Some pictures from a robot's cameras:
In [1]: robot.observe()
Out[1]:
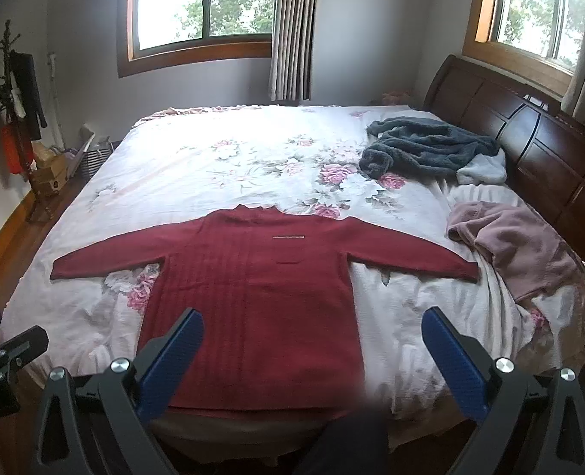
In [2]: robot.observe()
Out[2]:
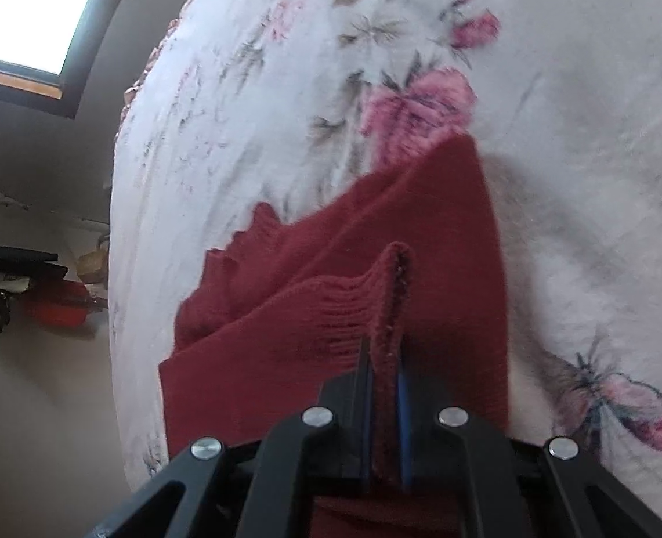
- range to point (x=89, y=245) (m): 2.17
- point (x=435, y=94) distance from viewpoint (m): 0.20
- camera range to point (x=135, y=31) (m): 1.29
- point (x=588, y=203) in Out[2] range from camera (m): 0.13
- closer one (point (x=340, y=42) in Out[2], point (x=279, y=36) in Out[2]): point (x=340, y=42) in Out[2]
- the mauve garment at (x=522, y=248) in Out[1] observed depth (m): 0.52
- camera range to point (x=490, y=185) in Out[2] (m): 0.16
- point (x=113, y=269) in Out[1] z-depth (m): 0.60
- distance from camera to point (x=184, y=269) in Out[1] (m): 0.62
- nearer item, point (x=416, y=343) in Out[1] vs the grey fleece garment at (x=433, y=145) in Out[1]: point (x=416, y=343) in Out[1]
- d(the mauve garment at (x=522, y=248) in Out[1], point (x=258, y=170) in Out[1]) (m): 0.96
